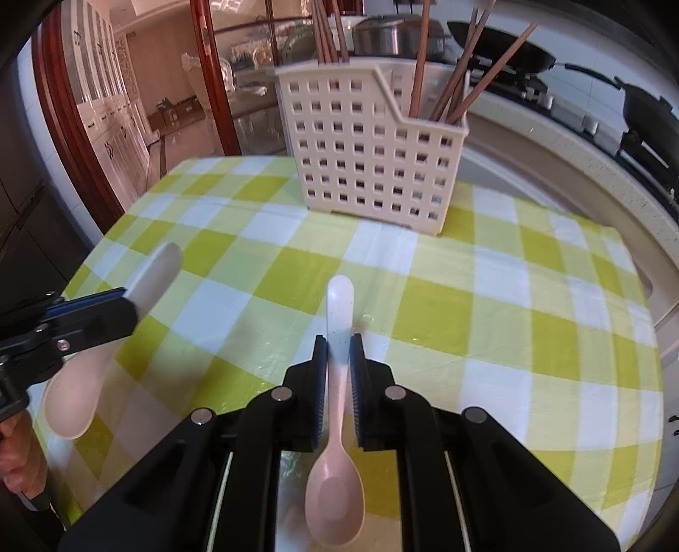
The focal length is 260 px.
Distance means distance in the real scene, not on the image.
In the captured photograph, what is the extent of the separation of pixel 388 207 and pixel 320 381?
7.00 inches

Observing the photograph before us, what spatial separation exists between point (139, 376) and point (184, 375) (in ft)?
0.165

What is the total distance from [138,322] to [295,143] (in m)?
0.185

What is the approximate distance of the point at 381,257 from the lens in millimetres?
219

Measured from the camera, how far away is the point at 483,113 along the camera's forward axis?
0.331 m

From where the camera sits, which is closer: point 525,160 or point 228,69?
point 525,160

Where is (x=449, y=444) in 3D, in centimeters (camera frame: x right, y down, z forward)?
(3.4, 5.1, 6.4)

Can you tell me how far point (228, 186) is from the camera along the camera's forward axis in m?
0.320

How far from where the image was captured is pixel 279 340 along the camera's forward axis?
17.8cm

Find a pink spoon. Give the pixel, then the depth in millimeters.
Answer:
(338, 476), 108 millimeters

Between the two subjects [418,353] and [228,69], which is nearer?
[418,353]

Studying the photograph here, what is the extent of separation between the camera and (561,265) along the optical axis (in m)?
0.200

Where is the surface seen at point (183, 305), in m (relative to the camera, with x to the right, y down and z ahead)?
(-0.136, 0.023, 0.201)

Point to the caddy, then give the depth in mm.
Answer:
(369, 161), 196 mm

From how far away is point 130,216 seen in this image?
0.317 metres

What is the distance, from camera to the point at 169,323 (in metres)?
0.191

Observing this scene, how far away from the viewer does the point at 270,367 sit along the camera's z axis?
16.6cm

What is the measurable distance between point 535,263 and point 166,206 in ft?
1.534

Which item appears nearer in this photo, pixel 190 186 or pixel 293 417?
pixel 293 417
